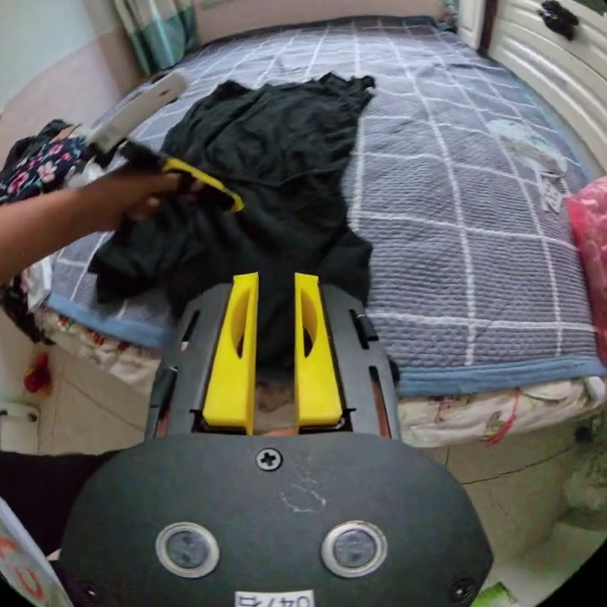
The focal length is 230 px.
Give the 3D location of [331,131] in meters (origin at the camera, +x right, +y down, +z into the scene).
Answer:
(0.057, -0.320, 0.368)

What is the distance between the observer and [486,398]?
9.09 inches

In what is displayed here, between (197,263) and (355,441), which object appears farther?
(197,263)

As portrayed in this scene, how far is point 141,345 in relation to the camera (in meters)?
0.292

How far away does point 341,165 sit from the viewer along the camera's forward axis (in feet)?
1.156

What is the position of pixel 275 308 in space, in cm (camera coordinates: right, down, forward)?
(-3.3, 0.6, 26.9)

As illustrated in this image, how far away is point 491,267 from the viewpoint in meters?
0.270

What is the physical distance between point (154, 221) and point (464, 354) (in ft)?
1.657

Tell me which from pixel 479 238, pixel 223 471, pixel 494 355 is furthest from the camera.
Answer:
pixel 479 238

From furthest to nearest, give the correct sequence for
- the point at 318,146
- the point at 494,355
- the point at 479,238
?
the point at 318,146 > the point at 479,238 > the point at 494,355

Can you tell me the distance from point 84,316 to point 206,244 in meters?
0.279

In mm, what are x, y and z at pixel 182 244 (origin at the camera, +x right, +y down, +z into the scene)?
(-187, -88, 323)

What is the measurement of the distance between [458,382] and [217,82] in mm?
1086

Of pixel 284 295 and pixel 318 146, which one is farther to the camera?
pixel 318 146

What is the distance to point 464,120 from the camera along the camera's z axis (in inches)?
14.62

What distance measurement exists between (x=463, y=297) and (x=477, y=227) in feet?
0.428

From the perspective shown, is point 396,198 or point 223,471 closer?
point 223,471

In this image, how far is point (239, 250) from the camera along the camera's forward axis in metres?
0.308

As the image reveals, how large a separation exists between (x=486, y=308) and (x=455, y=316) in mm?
50

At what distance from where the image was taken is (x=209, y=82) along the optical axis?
1.964 ft

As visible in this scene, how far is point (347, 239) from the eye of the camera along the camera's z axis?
0.289m

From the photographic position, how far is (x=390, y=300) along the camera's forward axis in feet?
0.909

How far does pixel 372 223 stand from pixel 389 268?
0.245 ft
